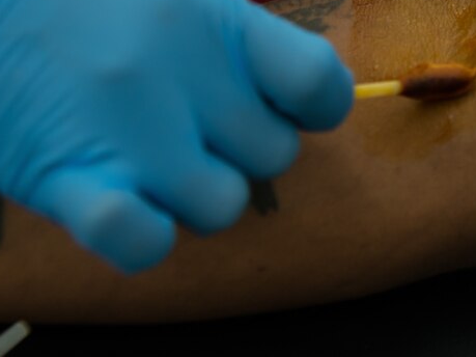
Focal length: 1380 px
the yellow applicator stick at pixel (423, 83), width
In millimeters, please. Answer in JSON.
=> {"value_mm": 12}
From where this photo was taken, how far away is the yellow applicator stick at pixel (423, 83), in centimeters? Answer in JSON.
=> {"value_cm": 44.9}
